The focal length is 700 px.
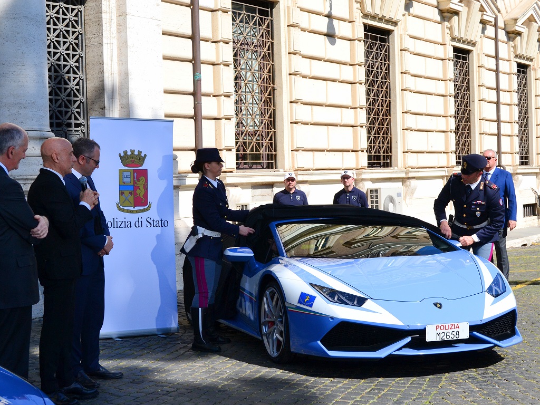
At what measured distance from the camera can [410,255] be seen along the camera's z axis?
21.0 feet

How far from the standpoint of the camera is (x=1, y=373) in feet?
10.7

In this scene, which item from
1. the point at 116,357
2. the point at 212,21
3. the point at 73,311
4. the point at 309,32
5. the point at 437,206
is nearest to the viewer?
the point at 73,311

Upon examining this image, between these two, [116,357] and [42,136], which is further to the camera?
[42,136]

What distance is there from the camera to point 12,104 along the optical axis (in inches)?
356

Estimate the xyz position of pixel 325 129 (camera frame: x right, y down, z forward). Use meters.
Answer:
(1.19, -1.56, 15.20)

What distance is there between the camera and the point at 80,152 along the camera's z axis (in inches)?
219

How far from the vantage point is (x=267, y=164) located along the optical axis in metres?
14.2

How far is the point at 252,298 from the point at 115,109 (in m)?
5.35

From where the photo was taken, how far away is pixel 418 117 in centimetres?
1835

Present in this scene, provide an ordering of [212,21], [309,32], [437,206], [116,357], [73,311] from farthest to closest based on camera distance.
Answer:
[309,32] > [212,21] > [437,206] > [116,357] > [73,311]

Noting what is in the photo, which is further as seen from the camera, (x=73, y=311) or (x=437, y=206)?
(x=437, y=206)

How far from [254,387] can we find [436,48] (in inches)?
610

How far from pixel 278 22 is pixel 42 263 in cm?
1019

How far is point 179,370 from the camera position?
5.91 metres

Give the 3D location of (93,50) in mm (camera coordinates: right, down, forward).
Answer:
(-2691, -2306, 10649)

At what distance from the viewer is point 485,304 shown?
563 cm

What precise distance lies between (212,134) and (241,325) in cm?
622

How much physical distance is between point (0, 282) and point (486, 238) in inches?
220

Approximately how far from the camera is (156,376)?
18.8 ft

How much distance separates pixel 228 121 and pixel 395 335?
7.95 metres

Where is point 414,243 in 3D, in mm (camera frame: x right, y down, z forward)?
(1375, 390, 6733)
